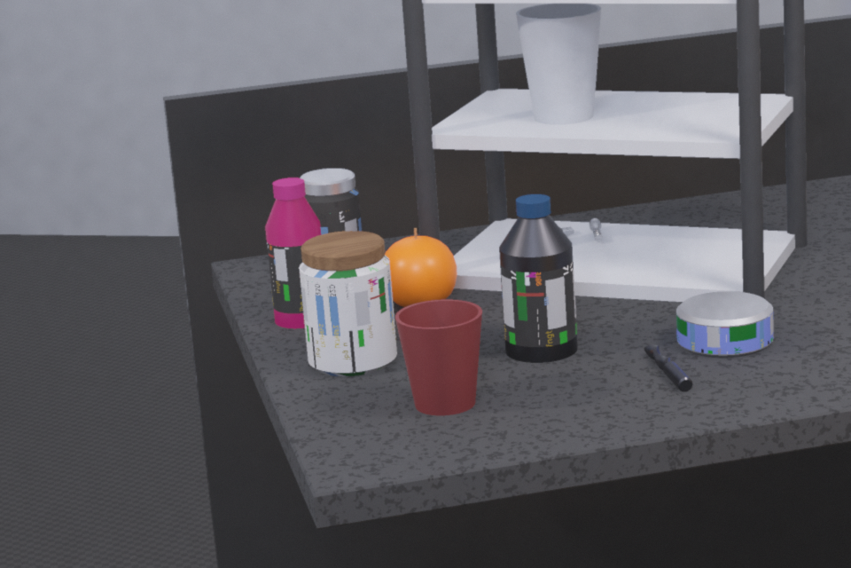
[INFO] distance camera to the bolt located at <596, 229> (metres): 2.05
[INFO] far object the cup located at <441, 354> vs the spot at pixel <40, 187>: spot at pixel <40, 187>
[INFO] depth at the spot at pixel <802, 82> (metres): 1.96
